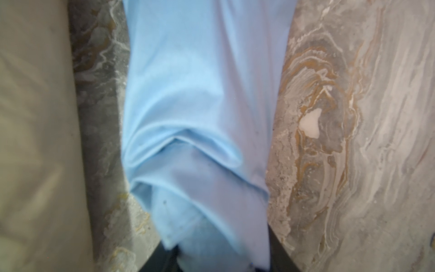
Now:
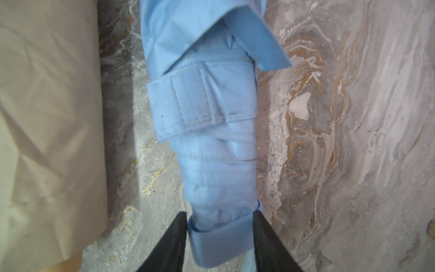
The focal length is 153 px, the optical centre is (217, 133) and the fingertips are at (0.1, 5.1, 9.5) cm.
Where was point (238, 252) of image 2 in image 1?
out of view
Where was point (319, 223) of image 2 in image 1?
[328, 245]
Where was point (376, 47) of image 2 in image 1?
[388, 57]
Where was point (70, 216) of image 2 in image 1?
out of view
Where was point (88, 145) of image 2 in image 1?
[62, 191]
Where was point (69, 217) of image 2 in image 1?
out of view
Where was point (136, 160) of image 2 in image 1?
[127, 194]
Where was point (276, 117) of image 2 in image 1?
[285, 137]
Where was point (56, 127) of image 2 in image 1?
[15, 178]
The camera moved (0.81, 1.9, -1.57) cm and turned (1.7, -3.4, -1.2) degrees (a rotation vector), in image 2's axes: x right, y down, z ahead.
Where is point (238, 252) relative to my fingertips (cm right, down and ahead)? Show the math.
In image 1: out of view, so can't triangulate
Depth by eye ≈ 9.5 cm
Right of the camera ≈ 1.3 cm
Down from the camera ≈ 7.0 cm
From the fingertips = (right, down, depth) - fingertips = (1.3, 7.0, 9.5) - (0.1, 5.1, 9.5) = (1.2, 1.9, 0.0) cm
Is that point where the fingertips would close? maybe
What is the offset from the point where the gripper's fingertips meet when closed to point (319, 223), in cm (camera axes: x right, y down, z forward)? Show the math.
In image 1: (328, 245)
Lens distortion: small
Without the rotation = (328, 245) rotated by (-1.7, 3.4, 1.2) degrees = (343, 260)
Disparity in y = 260 - 223 = 37 px
Pixels from centre = 260 - 133 = 127 px
Depth = (focal length × move down - pixels from centre × move ahead) / disparity = (153 × 1.9 - 127 × (-1.57)) / 37 = (290.7 - (-199.39)) / 37 = 490.09 / 37 = 13.2 cm
Right of the camera ≈ 8.8 cm
Down from the camera ≈ 7.2 cm
From the fingertips = (right, down, depth) - fingertips = (8.8, 7.2, 13.2) - (0.1, 5.1, 9.5) = (8.7, 2.1, 3.7) cm
Is that point where the fingertips would close? no
